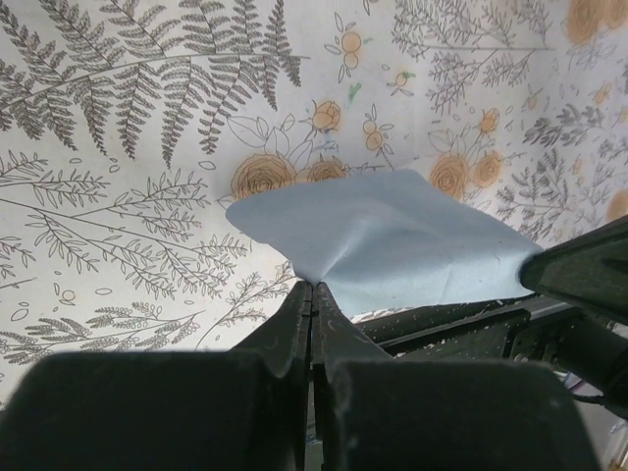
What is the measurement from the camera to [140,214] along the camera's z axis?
20.4cm

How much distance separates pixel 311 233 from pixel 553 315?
38.1 cm

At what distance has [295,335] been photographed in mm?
91

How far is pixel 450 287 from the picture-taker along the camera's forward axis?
0.599 ft

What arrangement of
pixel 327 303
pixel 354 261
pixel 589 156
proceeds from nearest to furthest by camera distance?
pixel 327 303 < pixel 354 261 < pixel 589 156

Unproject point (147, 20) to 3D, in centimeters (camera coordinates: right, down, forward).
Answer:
(-7.8, -10.2, 17.7)

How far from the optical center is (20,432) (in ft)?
0.098

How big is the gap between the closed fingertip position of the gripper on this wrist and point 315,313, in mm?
41

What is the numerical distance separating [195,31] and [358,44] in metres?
0.094

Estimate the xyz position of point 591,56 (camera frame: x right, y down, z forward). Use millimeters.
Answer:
(230, -152, 316)

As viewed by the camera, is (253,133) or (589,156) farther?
(589,156)

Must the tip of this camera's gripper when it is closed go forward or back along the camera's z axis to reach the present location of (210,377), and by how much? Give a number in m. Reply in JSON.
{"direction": "back", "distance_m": 0.116}

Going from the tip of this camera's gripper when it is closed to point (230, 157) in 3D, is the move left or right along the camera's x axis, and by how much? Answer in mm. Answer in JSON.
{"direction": "left", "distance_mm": 46}

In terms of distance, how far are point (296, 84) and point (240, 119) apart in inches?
1.50

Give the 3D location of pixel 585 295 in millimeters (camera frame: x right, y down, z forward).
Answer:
(126, 27, 177)

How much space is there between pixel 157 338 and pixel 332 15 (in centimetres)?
21.5

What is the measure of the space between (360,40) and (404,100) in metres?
0.049

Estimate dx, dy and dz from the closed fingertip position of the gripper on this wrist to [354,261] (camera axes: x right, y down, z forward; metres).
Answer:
(0.018, -0.010, 0.010)

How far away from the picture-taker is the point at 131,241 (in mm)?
207

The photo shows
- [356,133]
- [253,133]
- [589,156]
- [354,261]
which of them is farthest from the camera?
[589,156]

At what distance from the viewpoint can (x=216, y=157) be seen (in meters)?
0.212

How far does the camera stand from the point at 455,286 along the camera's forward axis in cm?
18.2

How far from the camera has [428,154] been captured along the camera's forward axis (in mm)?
276

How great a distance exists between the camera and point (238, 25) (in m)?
0.194

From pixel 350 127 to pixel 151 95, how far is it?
11.6cm

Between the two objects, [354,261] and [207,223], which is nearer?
[354,261]

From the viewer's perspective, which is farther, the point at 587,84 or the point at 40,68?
the point at 587,84
